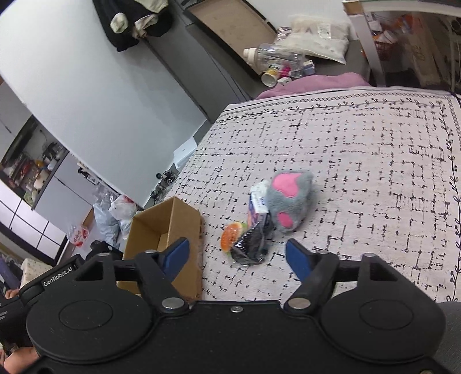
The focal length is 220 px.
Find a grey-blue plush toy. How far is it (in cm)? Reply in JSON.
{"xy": [287, 198], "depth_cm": 30.7}
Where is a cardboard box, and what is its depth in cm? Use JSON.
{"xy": [156, 227], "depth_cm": 50.5}
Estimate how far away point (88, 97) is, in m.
1.07
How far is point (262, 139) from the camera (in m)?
0.52
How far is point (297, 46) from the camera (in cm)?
65.4
